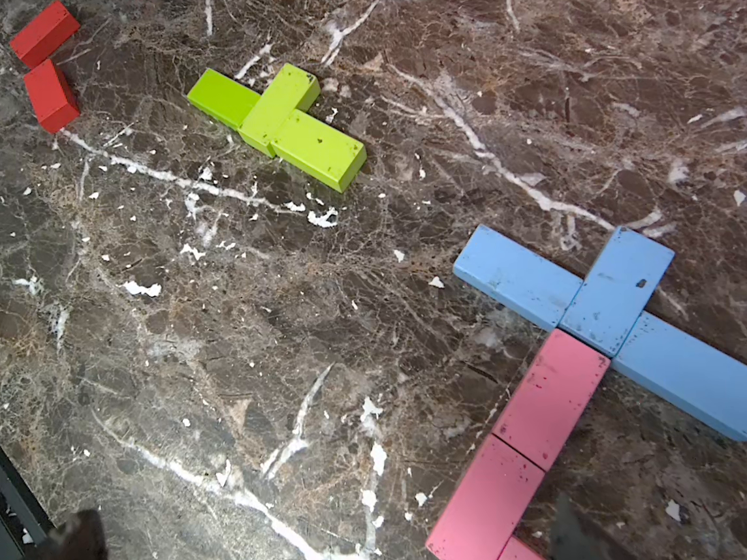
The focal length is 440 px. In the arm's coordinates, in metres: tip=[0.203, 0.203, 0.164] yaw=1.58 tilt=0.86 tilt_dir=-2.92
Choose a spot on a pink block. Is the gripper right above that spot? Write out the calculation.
Pink block: at (540, 417)
Going straight down, the gripper lands at: (392, 491)
Error right in the image ≈ 0.075 m
Error up in the image ≈ 0.033 m
Image right, in the arm's axes = (cos(yaw), sin(yaw)) = (cos(1.58), sin(1.58)) = (-0.009, 1.000)
Image up, in the arm's axes = (-sin(yaw), cos(yaw)) = (-1.000, -0.009)
Move = error right × image right + error up × image up = 0.075 × (-0.009, 1.000) + 0.033 × (-1.000, -0.009) = (-0.034, 0.075) m
Target = tip + move = (0.203, 0.203) + (-0.034, 0.075) = (0.169, 0.278) m
Length of the move = √((-0.034)² + 0.075²) = 0.082 m
Lined up (within 0.02 m)? 0.082 ≥ 0.02, so no
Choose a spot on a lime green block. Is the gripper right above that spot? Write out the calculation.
Lime green block: at (309, 145)
Going straight down, the gripper lands at: (392, 491)
Error right in the image ≈ -0.043 m
Error up in the image ≈ 0.198 m
Image right, in the arm's axes = (cos(yaw), sin(yaw)) = (cos(1.58), sin(1.58)) = (-0.009, 1.000)
Image up, in the arm's axes = (-sin(yaw), cos(yaw)) = (-1.000, -0.009)
Move = error right × image right + error up × image up = -0.043 × (-0.009, 1.000) + 0.198 × (-1.000, -0.009) = (-0.198, -0.045) m
Target = tip + move = (0.203, 0.203) + (-0.198, -0.045) = (0.005, 0.158) m
Length of the move = √((-0.198)² + (-0.045)²) = 0.203 m
Lined up (within 0.02 m)? 0.203 ≥ 0.02, so no
